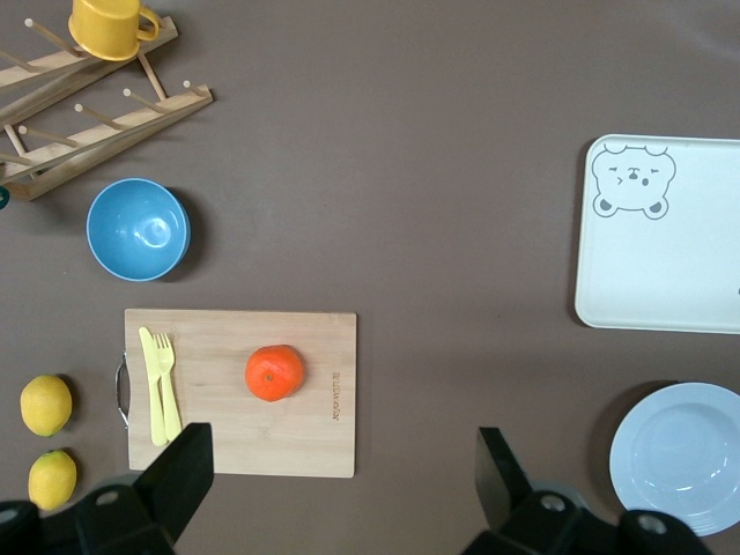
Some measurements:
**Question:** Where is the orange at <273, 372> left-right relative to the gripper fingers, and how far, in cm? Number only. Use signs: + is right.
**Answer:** -12.0

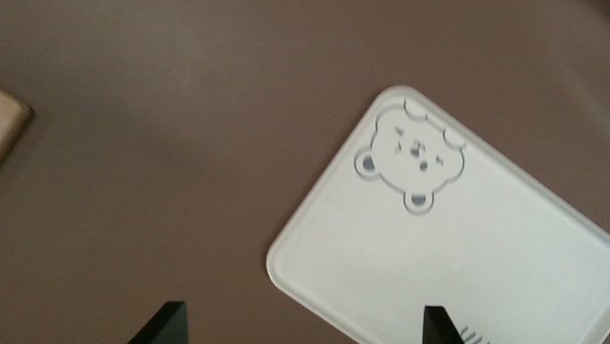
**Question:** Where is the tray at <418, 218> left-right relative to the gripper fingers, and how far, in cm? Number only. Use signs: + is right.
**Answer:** 11.0

